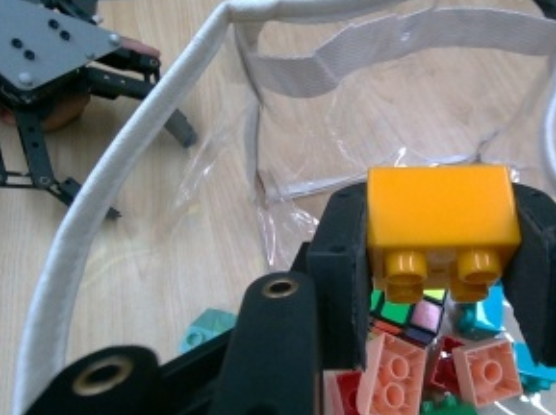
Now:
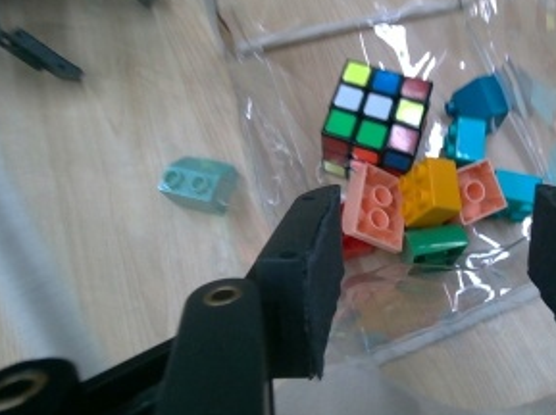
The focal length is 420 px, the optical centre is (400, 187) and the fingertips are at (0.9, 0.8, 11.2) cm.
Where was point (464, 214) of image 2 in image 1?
[478, 396]
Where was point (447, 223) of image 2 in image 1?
[462, 404]
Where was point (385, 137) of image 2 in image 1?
[408, 314]
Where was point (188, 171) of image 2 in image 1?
[209, 332]
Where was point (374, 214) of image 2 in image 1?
[389, 389]
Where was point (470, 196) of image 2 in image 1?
[486, 378]
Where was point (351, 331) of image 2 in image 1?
out of view
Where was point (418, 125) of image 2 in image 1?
[441, 300]
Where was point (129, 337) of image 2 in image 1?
out of view
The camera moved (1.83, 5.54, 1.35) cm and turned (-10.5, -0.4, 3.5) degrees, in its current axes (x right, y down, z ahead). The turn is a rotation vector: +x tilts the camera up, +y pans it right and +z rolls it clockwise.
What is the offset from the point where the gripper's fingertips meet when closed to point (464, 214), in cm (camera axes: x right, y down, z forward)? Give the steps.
In image 1: (478, 396)
Lens distortion: small
Corrected for the turn = (478, 396) rotated by (10.5, 0.4, -3.5) degrees = (485, 303)
Parallax in y = 303 − 214 = 89 px
Pixels from centre = 303 − 187 = 116 px
Depth = (focal length × move down − pixels from centre × move ahead) / parallax = (420 × 5.54 − 116 × 1.35) / 89 = (2326.8 − 156.6) / 89 = 2170.2 / 89 = 24.4 cm
Right of the camera = (x − centre x) × depth / focal length = (464 − 400) × 24.4 / 420 = 3.7 cm
Down from the camera = (y − centre y) × depth / focal length = (214 − 187) × 24.4 / 420 = 1.6 cm
Offset = (right, down, depth) − fingertips = (3.7, 1.6, 24.4) − (0.9, 0.8, 11.2) = (2.8, 0.8, 13.2) cm
Between the fingers? no
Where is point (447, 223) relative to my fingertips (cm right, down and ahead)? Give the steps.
In image 1: (462, 404)
Lens distortion: small
Corrected for the turn = (462, 404) rotated by (10.5, 0.4, -3.5) degrees = (470, 310)
Parallax in y = 310 − 223 = 87 px
Pixels from centre = 310 − 187 = 123 px
Depth = (focal length × move down − pixels from centre × move ahead) / parallax = (420 × 5.54 − 123 × 1.35) / 87 = (2326.8 − 166.05) / 87 = 2160.75 / 87 = 24.8 cm
Right of the camera = (x − centre x) × depth / focal length = (447 − 400) × 24.8 / 420 = 2.8 cm
Down from the camera = (y − centre y) × depth / focal length = (223 − 187) × 24.8 / 420 = 2.1 cm
Offset = (right, down, depth) − fingertips = (2.8, 2.1, 24.8) − (0.9, 0.8, 11.2) = (1.9, 1.3, 13.6) cm
Between the fingers? no
